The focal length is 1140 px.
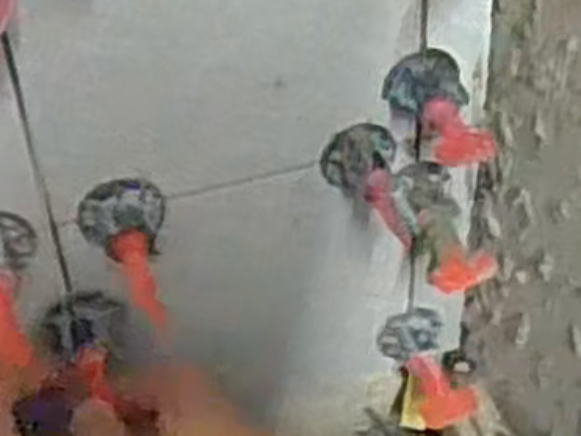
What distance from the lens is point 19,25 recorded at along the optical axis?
1.250ft

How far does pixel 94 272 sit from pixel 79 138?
0.218 feet

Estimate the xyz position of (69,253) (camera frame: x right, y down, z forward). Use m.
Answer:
(-0.086, 0.014, 0.454)

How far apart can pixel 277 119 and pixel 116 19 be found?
0.261ft

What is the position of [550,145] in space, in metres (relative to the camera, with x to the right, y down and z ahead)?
(0.097, -0.027, 0.422)

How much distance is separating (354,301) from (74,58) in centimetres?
19.5

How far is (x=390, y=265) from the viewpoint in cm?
52.5

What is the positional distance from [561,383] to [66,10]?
0.247 m

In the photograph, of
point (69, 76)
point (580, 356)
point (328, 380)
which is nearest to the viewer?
point (69, 76)

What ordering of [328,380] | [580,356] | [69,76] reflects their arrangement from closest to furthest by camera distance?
[69,76] → [580,356] → [328,380]

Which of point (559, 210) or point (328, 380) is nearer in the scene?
point (559, 210)

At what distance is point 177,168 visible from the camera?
0.443 metres

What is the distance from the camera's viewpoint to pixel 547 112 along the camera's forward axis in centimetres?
41.9

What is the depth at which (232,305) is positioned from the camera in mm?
503

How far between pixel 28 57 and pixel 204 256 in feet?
0.404

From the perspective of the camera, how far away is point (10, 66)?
391 mm

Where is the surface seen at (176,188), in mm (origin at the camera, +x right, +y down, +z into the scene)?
(-44, -11, 449)

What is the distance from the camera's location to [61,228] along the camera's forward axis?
0.446m

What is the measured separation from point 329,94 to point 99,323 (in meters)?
0.134

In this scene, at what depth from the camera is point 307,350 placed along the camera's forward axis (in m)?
0.545

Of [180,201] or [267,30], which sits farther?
[180,201]

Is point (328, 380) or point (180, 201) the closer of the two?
point (180, 201)

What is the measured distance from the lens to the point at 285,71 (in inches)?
16.86
